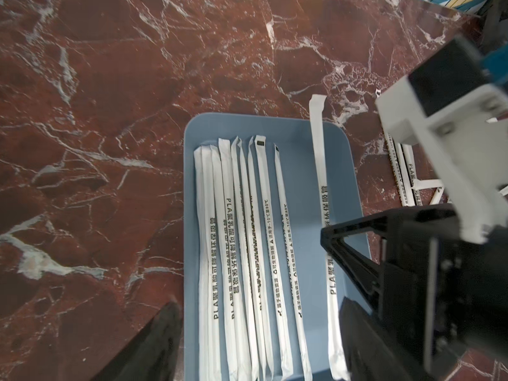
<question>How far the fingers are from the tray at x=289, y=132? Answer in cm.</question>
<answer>20.0</answer>
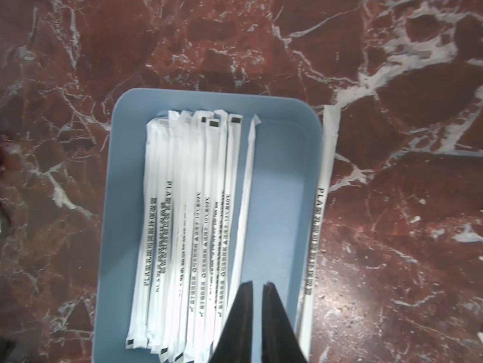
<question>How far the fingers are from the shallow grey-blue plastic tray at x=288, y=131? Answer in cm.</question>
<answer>13.6</answer>
